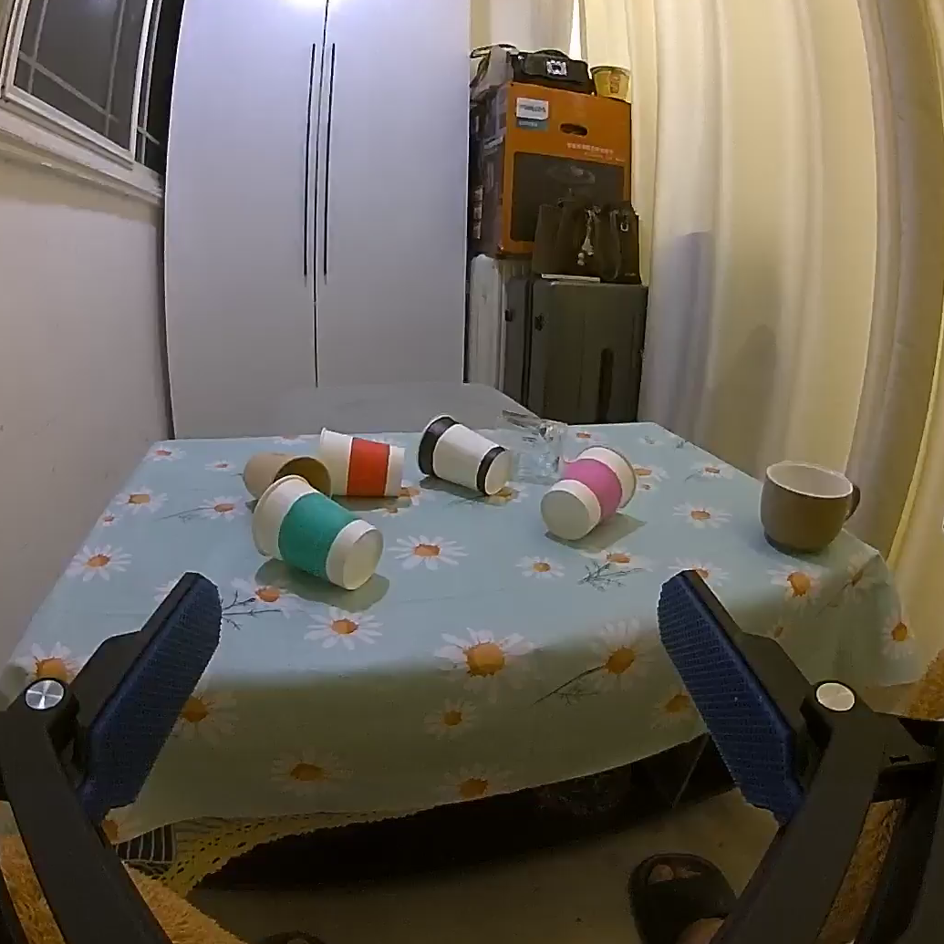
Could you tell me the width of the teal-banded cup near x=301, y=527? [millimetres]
It's about 60 mm across.
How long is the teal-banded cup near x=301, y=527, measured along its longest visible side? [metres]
About 0.109 m, I think.
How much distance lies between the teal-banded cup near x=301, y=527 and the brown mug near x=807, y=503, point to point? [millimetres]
That's roughly 458 mm.
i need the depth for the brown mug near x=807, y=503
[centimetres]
I'd say 45.3 cm.
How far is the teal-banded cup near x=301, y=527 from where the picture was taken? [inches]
The camera is 16.7 in from the teal-banded cup near x=301, y=527.
